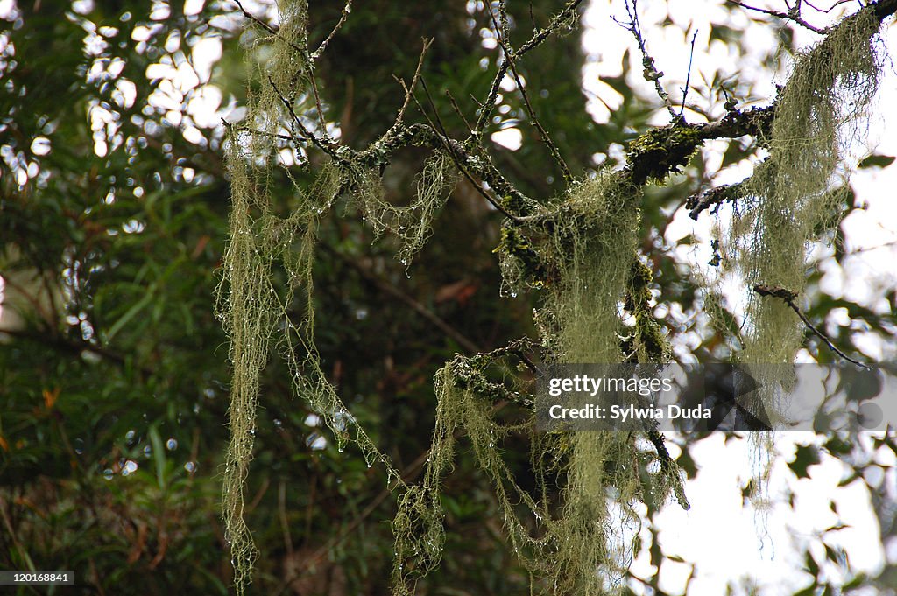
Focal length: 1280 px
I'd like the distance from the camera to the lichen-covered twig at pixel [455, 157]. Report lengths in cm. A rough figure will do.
Around 124 cm.

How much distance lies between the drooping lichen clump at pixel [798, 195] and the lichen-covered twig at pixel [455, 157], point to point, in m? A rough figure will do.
0.32 m or so.

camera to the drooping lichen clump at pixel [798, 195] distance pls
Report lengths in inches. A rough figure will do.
Close to 47 in.

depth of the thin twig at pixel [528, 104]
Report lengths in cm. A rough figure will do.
Depth: 125 cm.

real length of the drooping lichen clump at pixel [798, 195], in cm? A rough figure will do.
I'd put the drooping lichen clump at pixel [798, 195] at 46 cm.

